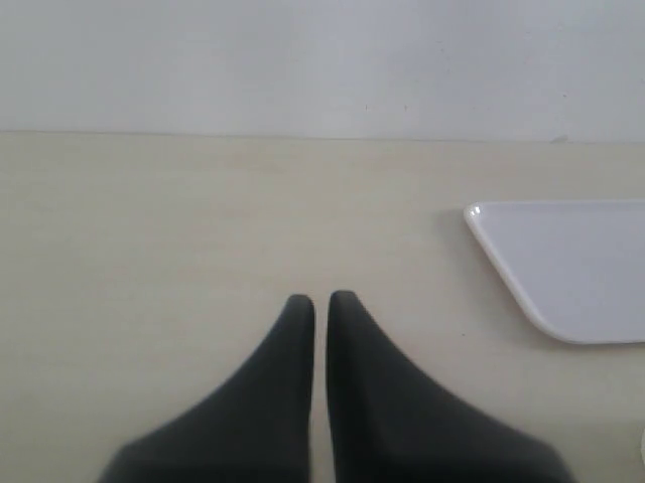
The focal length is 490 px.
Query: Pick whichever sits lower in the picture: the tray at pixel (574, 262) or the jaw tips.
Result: the jaw tips
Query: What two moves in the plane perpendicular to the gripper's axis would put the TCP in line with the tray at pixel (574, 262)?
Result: right 0.22 m; down 0.12 m
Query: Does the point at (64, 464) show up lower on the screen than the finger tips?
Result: yes
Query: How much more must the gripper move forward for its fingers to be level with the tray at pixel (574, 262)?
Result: around 0.30 m
